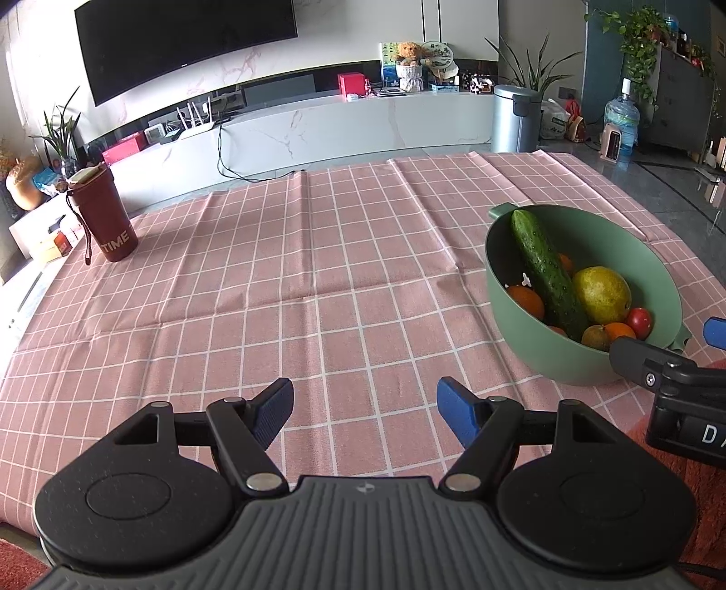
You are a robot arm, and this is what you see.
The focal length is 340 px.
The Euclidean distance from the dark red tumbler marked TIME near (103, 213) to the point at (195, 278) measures 227 mm.
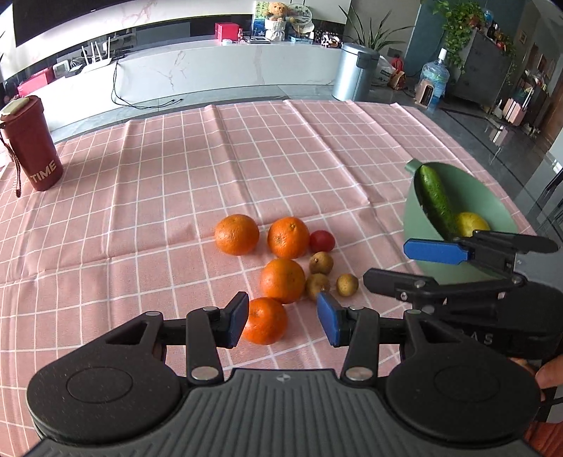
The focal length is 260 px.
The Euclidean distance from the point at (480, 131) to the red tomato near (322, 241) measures 2747 mm.
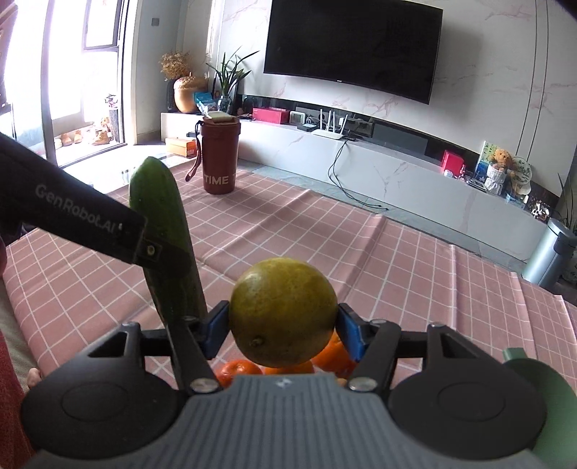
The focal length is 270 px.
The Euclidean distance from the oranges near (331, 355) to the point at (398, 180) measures 1565 mm.
